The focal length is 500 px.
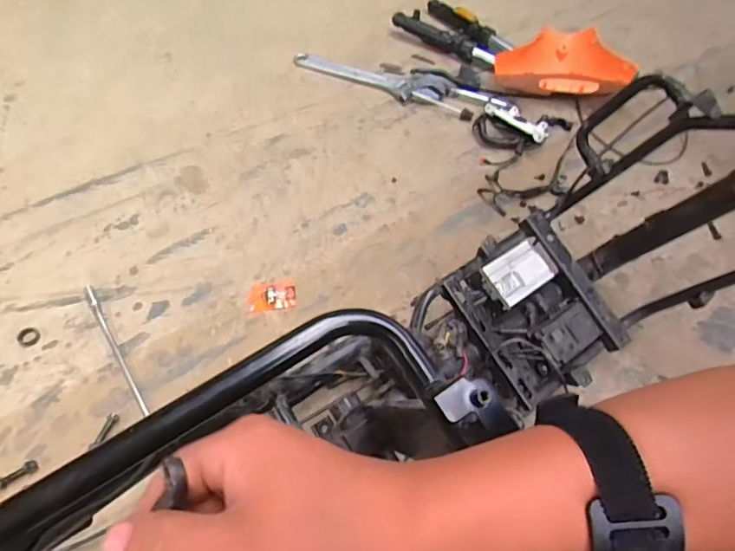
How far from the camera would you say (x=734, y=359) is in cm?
82.3

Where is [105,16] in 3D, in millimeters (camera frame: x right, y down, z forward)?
(-652, -645, 1243)

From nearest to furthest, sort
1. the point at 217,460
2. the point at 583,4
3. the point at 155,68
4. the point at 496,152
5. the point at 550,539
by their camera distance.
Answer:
the point at 550,539 → the point at 217,460 → the point at 496,152 → the point at 155,68 → the point at 583,4

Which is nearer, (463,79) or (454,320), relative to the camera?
(454,320)

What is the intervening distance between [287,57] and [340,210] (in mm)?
489

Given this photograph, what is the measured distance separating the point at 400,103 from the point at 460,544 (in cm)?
102.3

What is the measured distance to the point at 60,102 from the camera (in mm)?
1067

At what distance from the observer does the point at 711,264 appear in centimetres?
91.3

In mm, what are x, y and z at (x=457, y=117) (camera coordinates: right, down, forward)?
(190, -335, 1060)

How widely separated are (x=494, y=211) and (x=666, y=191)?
35.6 cm

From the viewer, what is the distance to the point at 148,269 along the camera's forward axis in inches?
33.48

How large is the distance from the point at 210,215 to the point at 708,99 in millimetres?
768

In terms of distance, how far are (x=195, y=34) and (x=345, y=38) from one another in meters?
0.37

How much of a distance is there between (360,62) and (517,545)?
114.1cm

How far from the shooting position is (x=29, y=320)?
0.79 metres

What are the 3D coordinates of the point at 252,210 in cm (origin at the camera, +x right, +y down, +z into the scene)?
(-21.1, -11.9, 92.0)

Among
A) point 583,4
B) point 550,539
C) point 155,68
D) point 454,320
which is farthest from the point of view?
point 583,4

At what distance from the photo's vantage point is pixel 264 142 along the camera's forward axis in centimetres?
101.3

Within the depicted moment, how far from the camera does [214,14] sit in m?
1.31

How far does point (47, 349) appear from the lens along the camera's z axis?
2.502 ft

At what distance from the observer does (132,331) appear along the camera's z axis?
0.78 meters

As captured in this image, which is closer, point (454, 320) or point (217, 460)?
point (217, 460)

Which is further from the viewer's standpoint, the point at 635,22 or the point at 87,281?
the point at 635,22
